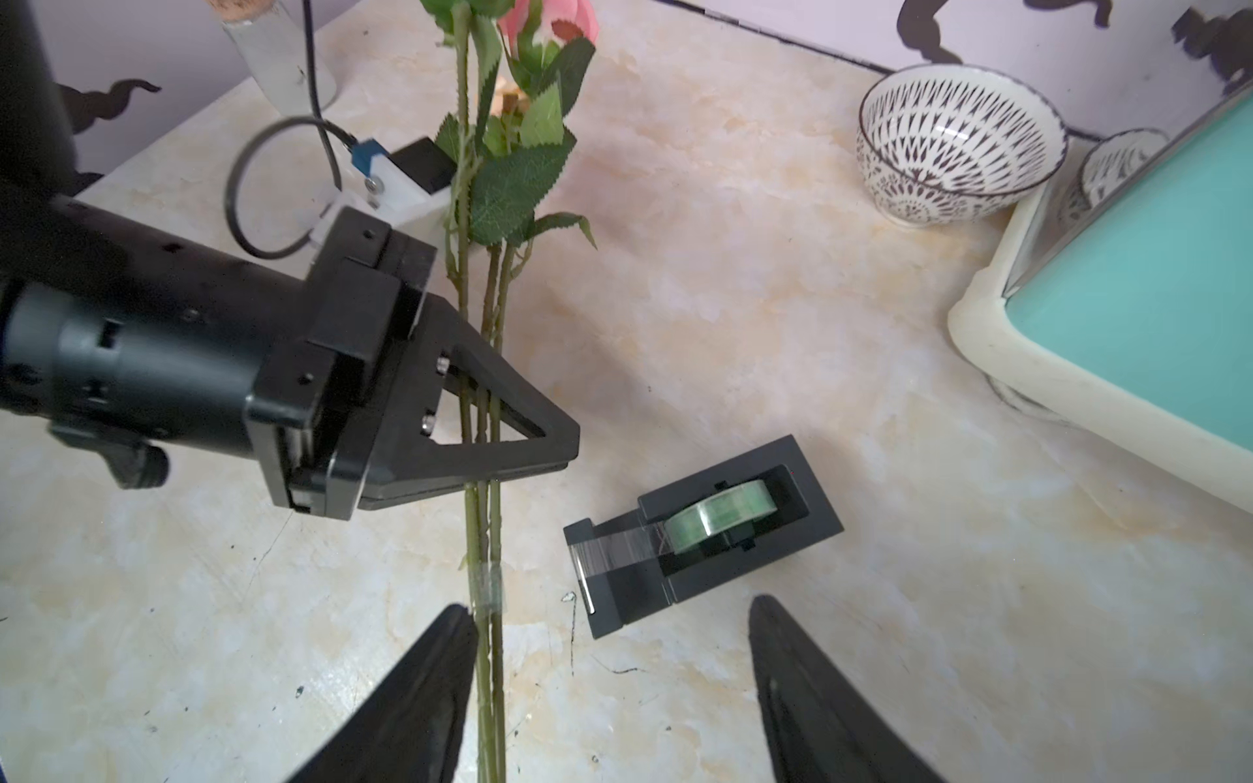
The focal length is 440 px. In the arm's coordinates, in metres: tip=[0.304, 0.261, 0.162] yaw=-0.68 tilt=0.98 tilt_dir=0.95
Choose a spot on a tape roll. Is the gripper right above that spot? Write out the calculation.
Tape roll: at (720, 516)
Spot straight below the gripper: (637, 636)
Error right in the picture ≈ 0.037 m
Error up in the picture ≈ 0.040 m
Picture right, in the arm's axes = (cos(yaw), sin(yaw)) = (cos(-0.68), sin(-0.68)) = (0.778, -0.629)
Picture up, in the arm's axes = (-sin(yaw), cos(yaw)) = (0.629, 0.778)
Move = error right × picture right + error up × picture up = 0.037 × (0.778, -0.629) + 0.040 × (0.629, 0.778) = (0.054, 0.008) m
Goal = tip + move = (0.304, 0.261) + (0.054, 0.008) = (0.358, 0.269) m
Length of the move = √(0.054² + 0.008²) = 0.055 m
Lined up (within 0.02 m)? 0.055 ≥ 0.02, so no
